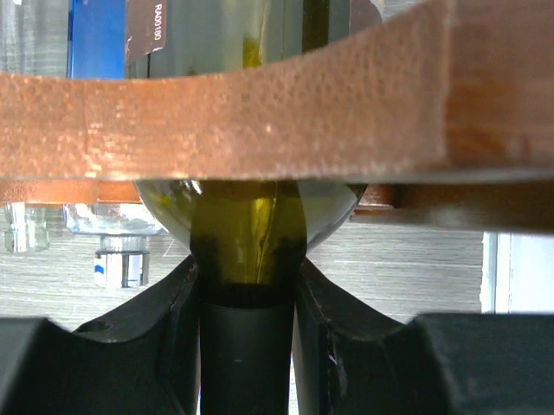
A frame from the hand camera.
The point at (115, 196) appears at a camera distance of 0.15 m.
The range from the camera to the point at (338, 379) is 0.06 m.
The camera is separated from the point at (54, 392) by 0.04 m.
From the look of it, the point at (10, 195) is 0.16 m from the camera.
From where the picture was taken, the point at (455, 304) is about 0.28 m away.
The distance from the camera to the point at (27, 341) is 0.03 m.
From where the picture was taken, the point at (516, 264) is about 0.27 m away.
In the real scene, the point at (115, 196) and the point at (54, 392) are separated by 0.12 m, point to point.
